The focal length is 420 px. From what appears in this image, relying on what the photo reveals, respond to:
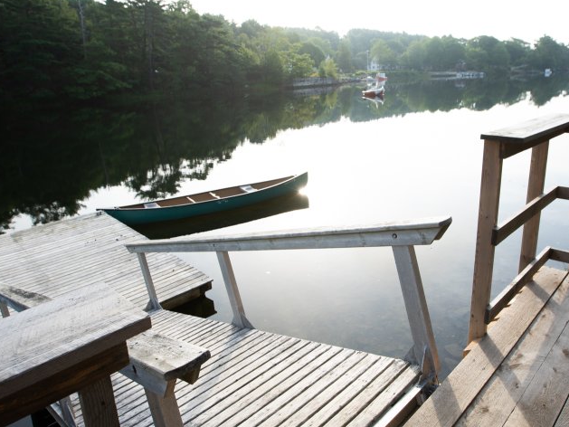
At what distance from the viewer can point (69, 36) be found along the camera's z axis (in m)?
37.4

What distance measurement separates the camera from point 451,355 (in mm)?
5506

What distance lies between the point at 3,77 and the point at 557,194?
41101 millimetres

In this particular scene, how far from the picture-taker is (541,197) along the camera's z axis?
8.95 ft

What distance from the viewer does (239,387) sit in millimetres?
3065

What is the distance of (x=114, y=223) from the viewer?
10.5 meters

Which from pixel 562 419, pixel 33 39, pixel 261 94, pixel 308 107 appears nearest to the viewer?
pixel 562 419

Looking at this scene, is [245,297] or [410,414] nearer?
[410,414]

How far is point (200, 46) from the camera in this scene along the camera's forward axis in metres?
45.8

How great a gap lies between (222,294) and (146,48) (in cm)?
4153

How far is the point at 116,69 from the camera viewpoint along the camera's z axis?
3889cm

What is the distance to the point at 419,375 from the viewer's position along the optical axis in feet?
8.51

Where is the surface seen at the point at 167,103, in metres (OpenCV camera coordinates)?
(-12.07, -11.59, 43.63)

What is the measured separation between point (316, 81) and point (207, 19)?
1189 inches

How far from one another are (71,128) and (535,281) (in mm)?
32579

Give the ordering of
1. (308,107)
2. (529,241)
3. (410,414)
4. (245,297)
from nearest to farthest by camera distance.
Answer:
(410,414), (529,241), (245,297), (308,107)

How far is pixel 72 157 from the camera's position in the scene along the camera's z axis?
21.1 m

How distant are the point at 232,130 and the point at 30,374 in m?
29.3

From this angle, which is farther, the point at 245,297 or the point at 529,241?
the point at 245,297

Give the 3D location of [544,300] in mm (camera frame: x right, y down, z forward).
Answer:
(1885, 624, 2981)

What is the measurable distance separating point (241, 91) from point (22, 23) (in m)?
23.8

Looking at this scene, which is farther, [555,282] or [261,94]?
[261,94]

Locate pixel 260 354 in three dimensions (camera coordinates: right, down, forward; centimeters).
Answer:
(-18, 114, 353)
